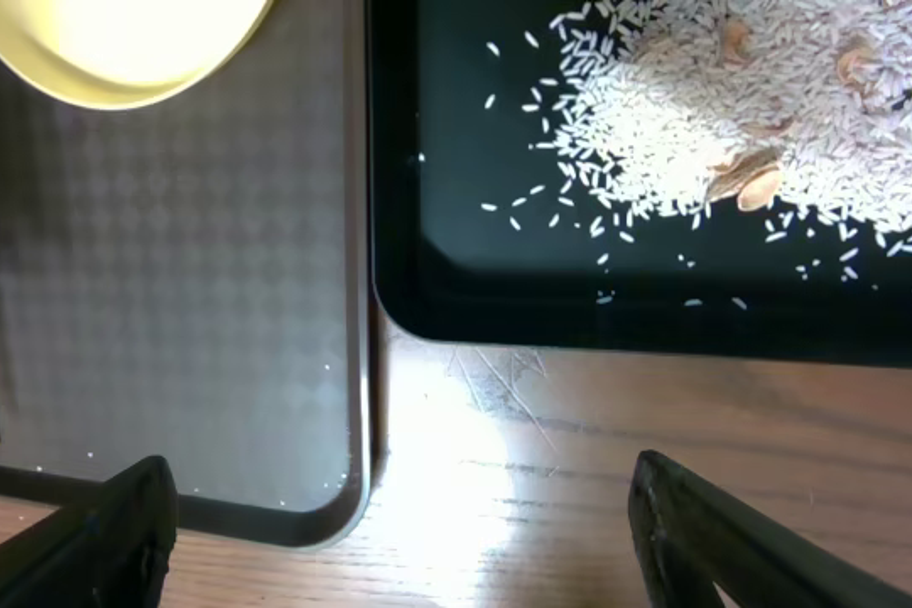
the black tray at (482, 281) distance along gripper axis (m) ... 0.153
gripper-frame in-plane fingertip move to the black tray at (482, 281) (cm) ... 3.9 right, then 2.2 down
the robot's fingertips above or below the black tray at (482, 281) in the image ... below
